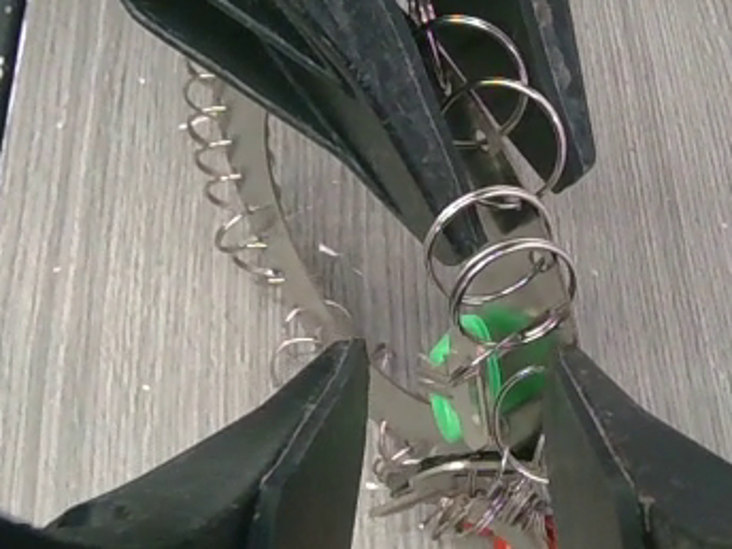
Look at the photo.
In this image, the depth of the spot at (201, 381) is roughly 27 centimetres.
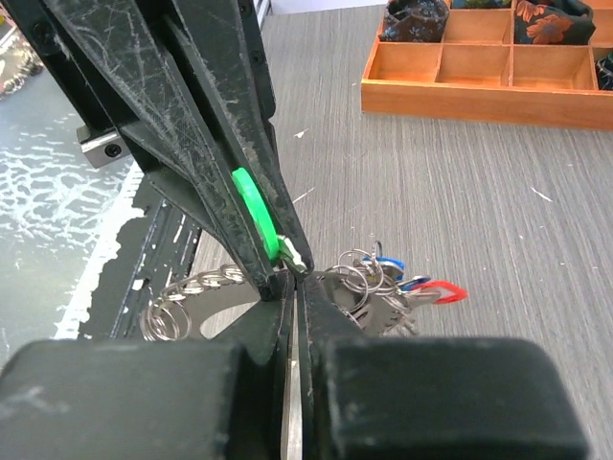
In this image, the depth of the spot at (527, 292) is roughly 34 centimetres.
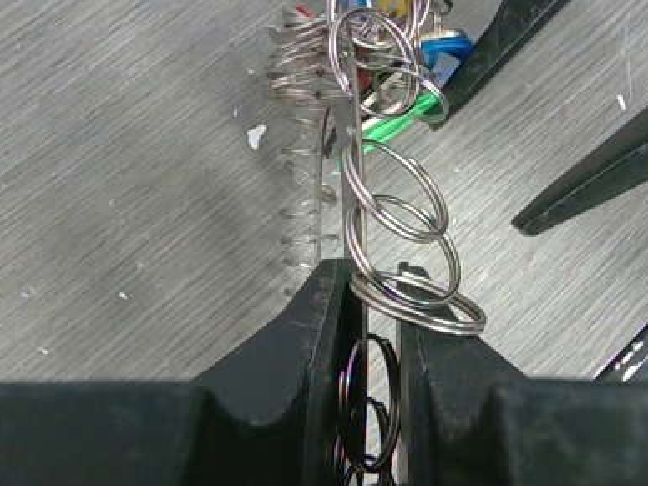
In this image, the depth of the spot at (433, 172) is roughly 29 centimetres.
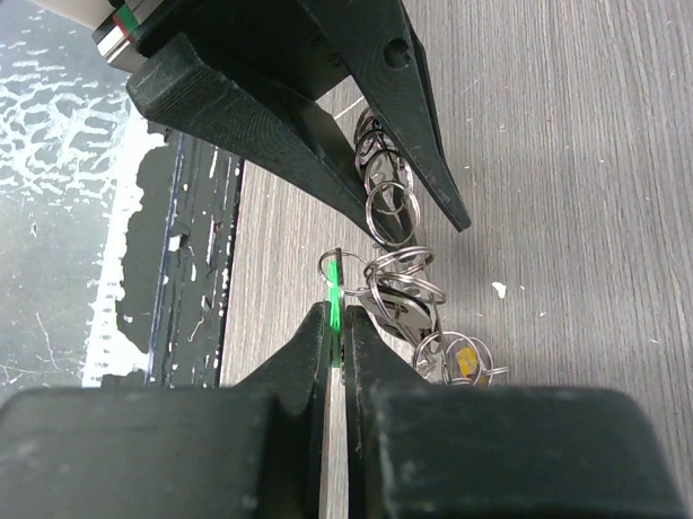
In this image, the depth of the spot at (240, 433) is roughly 4 centimetres.
